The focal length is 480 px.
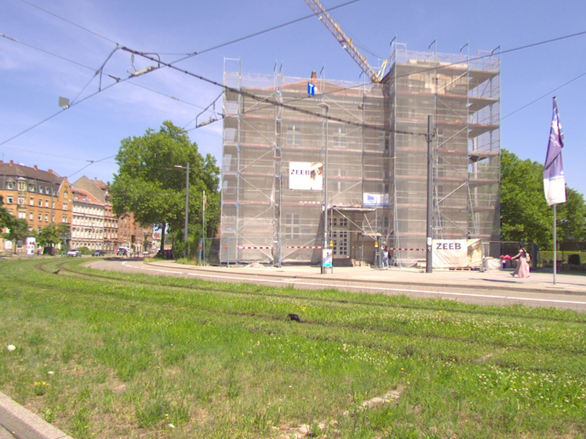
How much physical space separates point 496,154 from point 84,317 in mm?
32845

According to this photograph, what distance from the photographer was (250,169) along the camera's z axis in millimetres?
35367

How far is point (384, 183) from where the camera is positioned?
1388 inches

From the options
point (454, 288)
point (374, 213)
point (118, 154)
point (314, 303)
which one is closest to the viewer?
point (314, 303)

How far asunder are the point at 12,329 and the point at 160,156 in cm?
5390

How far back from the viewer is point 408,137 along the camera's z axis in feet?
119

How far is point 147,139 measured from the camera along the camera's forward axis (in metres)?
58.5

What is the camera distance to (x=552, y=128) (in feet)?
58.6

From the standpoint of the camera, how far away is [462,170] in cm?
3653

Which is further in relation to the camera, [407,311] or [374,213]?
[374,213]

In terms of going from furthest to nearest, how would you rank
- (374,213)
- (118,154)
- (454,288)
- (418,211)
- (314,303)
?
(118,154) > (418,211) > (374,213) > (454,288) > (314,303)

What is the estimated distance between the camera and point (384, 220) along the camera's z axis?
34713 mm

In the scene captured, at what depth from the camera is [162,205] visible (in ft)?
183

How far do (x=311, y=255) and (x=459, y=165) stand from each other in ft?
43.3

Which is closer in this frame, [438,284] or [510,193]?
[438,284]

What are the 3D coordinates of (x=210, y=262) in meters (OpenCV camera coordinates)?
(-6.36, 3.27, 36.67)

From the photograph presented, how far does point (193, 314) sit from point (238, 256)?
74.8ft

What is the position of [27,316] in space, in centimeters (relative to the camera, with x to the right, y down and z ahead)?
(-527, 187, 948)

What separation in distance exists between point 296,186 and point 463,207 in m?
13.1

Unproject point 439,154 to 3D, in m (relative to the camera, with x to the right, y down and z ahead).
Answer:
(10.70, -4.64, 34.68)

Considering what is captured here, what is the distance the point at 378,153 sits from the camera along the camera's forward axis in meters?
35.4

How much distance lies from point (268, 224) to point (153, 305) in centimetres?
2317

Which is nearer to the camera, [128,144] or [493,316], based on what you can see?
[493,316]
